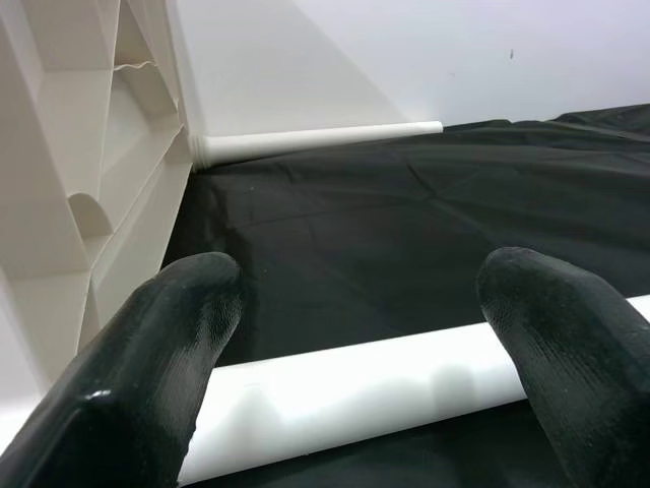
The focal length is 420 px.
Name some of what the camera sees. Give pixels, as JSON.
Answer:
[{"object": "leg", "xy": [356, 391]}]

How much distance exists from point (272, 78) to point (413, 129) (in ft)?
0.755

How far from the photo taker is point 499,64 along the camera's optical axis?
0.663 m

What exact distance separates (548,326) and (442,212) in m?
0.274

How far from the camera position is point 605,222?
0.293m

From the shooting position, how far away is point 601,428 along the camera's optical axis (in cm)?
6.1

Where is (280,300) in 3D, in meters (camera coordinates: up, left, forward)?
(-0.031, 0.026, 0.237)

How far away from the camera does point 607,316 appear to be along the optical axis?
0.063 metres

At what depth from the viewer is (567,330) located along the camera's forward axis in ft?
0.223

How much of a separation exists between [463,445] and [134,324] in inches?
4.72

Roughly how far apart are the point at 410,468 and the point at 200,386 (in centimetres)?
8.8

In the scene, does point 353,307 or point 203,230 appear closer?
point 353,307

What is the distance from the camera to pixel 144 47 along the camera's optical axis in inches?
15.31

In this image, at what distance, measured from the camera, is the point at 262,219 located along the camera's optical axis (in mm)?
364

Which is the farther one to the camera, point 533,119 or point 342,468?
point 533,119

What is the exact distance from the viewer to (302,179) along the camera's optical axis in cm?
46.4

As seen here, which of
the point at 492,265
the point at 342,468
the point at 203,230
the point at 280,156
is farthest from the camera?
the point at 280,156

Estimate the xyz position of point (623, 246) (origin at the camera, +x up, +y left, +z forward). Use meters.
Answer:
(0.000, -0.189, 0.259)
